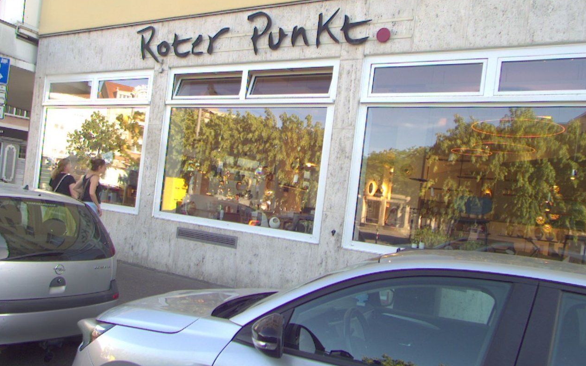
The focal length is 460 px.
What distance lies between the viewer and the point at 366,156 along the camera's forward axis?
6.80 metres

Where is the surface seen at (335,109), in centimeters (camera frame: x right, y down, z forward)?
(60, -101, 671)

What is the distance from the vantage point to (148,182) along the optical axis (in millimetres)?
8208

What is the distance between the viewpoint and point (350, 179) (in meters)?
6.48

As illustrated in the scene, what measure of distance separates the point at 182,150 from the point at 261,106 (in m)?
2.11

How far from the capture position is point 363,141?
6503 millimetres

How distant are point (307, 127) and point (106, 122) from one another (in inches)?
200

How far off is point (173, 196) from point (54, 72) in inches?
157

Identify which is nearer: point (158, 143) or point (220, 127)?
point (158, 143)

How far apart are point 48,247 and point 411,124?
971 centimetres

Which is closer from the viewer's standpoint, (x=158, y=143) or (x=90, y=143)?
(x=158, y=143)

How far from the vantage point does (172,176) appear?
27.6 feet

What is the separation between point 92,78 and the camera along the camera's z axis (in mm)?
9181

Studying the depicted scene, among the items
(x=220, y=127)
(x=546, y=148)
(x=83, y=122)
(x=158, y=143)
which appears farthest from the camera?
(x=220, y=127)

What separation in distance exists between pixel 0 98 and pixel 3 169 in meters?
20.4

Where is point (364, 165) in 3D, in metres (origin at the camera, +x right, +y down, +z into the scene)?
(1.02, -0.23, 6.70)

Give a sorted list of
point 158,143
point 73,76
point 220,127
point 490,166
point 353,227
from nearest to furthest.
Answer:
point 353,227 < point 158,143 < point 73,76 < point 490,166 < point 220,127

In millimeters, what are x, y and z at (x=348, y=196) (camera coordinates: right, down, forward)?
(764, 185, 6497)

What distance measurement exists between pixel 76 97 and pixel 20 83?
1.95 meters

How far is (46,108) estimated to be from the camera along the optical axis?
384 inches

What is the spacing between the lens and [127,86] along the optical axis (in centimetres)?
1210

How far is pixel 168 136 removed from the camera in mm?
8091
